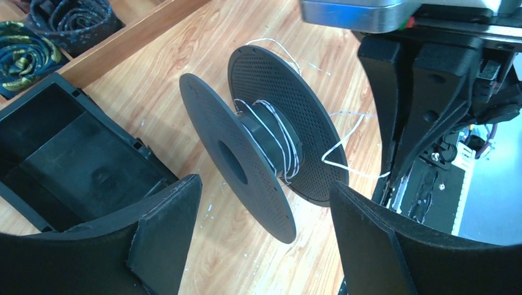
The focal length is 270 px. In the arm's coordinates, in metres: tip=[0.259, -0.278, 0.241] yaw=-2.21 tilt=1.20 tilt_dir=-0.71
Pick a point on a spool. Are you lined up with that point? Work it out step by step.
Spool: at (244, 149)
Going straight down, the gripper lands at: (235, 215)
Error right in the image ≈ -0.008 m (as if seen from straight overhead; perspective puts the point's pixel right of the landing spot)
Error up in the image ≈ 0.038 m
Image right, in the arm's axes = (cos(yaw), sin(yaw)) = (cos(-2.21), sin(-2.21)) = (-0.597, -0.803)
Image up, in the arm's axes = (-sin(yaw), cos(yaw)) = (0.803, -0.597)
Move = error right × image right + error up × image up = -0.008 × (-0.597, -0.803) + 0.038 × (0.803, -0.597) = (0.035, -0.016) m
Target = tip + move = (0.259, -0.278) + (0.035, -0.016) = (0.294, -0.294) m
Length of the move = √(0.035² + (-0.016)²) = 0.038 m
Lined up (within 0.02 m)? 0.038 ≥ 0.02, so no
